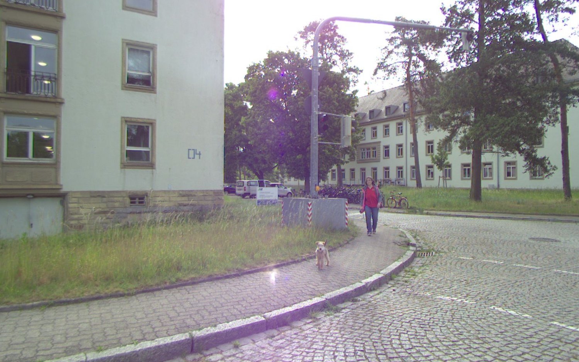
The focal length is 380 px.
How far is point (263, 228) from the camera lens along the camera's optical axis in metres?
9.45

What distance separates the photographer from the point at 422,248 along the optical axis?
992cm

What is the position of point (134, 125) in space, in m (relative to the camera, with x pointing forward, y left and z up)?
(20.16, 8.34, 2.88)

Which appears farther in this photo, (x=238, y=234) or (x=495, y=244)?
(x=495, y=244)

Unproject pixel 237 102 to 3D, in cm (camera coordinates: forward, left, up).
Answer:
(5327, 736, 1066)

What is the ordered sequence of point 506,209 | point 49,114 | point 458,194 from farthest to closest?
point 458,194, point 506,209, point 49,114

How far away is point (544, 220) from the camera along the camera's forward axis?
48.7ft

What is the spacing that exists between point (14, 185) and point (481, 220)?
1833 cm

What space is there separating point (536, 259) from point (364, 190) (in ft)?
15.5

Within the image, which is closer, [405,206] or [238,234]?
[238,234]

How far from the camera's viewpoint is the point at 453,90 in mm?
21361

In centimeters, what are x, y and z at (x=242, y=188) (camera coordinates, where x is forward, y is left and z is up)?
(4007, 498, -74)

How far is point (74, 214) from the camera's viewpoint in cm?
1608

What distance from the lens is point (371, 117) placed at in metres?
66.4

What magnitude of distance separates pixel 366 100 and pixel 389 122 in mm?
13777

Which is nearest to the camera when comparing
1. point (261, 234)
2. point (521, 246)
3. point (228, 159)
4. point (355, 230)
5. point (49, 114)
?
point (261, 234)

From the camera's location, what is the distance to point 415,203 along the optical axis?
808 inches

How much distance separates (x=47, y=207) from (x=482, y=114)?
2175 centimetres

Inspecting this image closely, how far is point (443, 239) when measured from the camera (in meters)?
10.6

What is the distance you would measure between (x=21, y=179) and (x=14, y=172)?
14.7 inches

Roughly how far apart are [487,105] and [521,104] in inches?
71.2

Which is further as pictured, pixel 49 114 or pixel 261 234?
pixel 49 114

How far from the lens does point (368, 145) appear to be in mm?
67845
